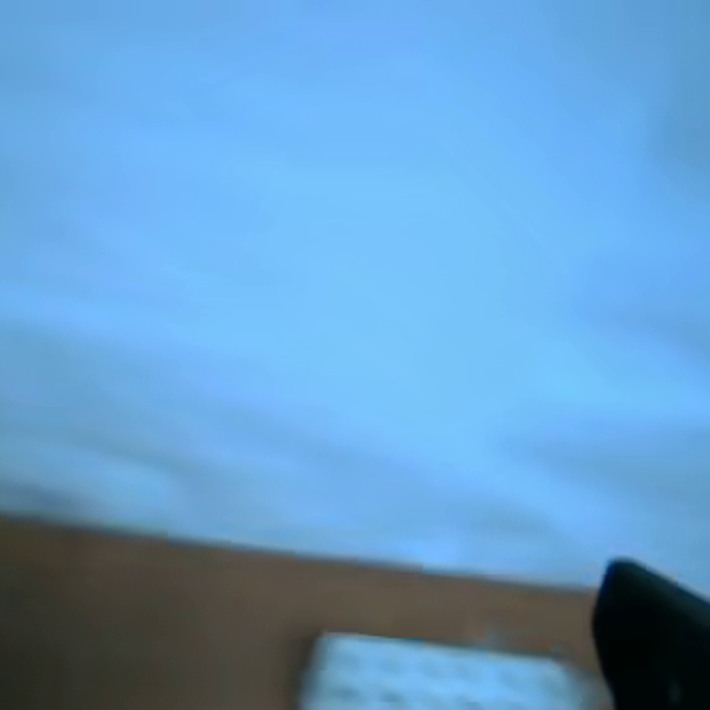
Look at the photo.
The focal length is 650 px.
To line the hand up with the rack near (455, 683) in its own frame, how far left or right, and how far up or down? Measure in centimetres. The in-plane displacement from the gripper axis to the rack near (455, 683) amounts to 11.0 cm right and 31.4 cm down.
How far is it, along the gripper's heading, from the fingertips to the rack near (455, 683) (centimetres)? Estimated 22.5 cm.
